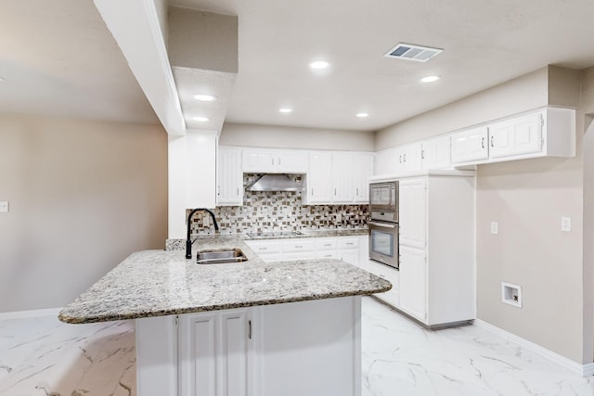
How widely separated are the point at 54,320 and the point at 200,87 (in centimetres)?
343

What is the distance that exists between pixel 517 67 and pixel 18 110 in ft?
16.4

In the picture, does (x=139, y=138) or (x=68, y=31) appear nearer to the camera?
(x=68, y=31)

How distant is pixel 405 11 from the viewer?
70.1 inches

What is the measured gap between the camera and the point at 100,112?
366 cm

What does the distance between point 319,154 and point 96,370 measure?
11.7ft

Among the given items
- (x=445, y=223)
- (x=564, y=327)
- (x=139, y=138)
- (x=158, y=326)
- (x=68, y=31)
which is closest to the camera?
(x=158, y=326)

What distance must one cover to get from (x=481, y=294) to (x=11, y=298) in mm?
5312

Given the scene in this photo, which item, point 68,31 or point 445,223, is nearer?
point 68,31

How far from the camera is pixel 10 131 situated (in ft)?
12.3

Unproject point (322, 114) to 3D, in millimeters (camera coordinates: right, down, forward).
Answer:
(318, -1041, 4016)

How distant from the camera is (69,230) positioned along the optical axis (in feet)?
13.0

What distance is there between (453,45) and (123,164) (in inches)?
152

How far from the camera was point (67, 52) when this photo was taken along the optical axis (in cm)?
216

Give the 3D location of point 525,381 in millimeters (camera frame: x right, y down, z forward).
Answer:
(1726, 1386, 2430)

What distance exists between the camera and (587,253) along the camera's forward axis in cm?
257

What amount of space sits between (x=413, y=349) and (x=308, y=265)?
1.65 meters

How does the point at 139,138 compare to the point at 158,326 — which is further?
the point at 139,138

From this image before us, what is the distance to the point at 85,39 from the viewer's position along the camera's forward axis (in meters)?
1.98

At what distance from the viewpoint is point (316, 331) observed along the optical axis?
1683 mm

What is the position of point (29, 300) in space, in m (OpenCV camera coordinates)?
(-3.17, 1.21, 3.81)

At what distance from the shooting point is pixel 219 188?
430 cm

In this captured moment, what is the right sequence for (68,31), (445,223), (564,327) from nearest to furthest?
(68,31) → (564,327) → (445,223)
